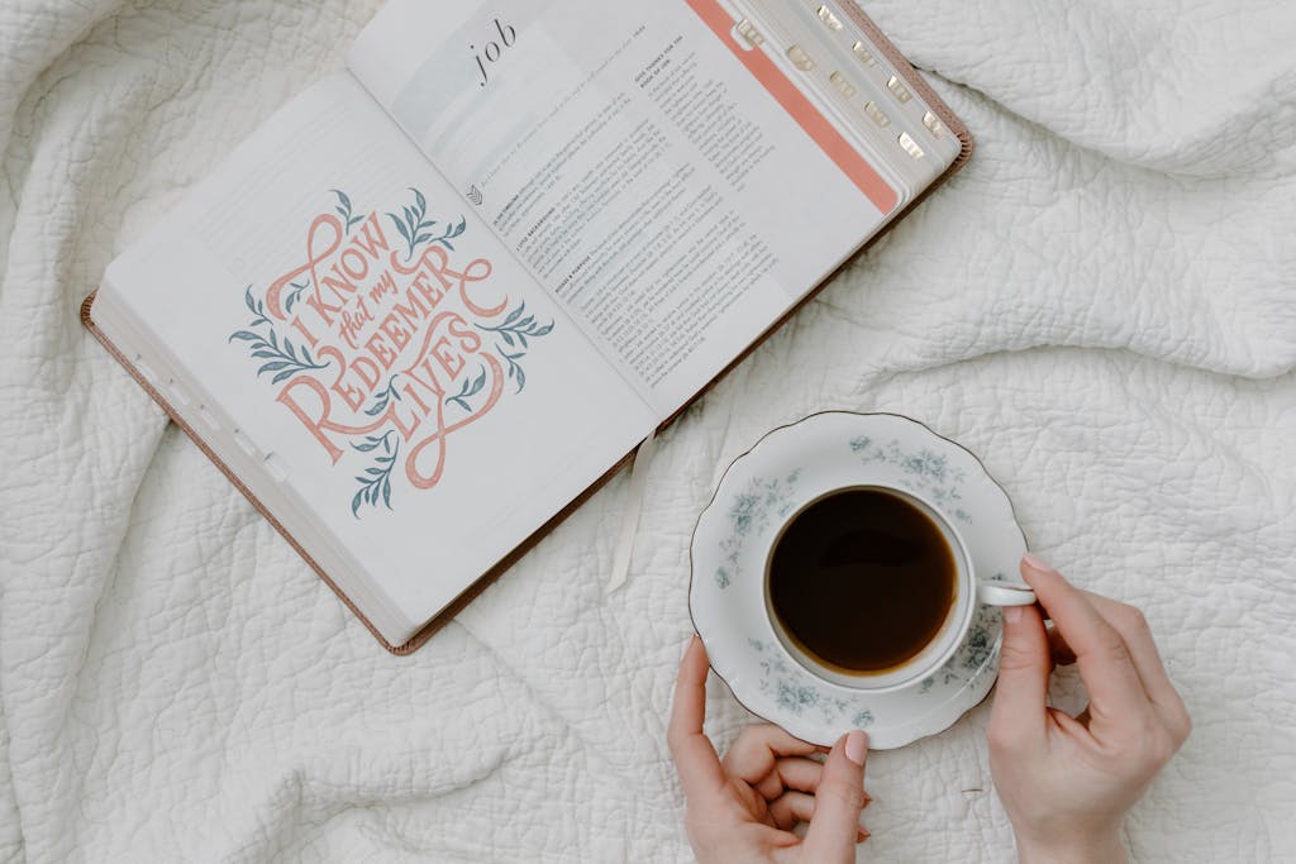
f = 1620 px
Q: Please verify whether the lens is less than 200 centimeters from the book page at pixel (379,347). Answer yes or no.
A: Yes
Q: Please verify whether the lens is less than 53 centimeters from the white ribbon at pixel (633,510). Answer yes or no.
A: No
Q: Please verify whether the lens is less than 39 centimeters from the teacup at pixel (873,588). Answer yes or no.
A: No
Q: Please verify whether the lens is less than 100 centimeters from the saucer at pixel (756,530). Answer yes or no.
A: Yes
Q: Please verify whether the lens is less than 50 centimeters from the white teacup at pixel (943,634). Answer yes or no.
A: No
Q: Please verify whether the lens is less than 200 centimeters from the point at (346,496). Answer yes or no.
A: Yes
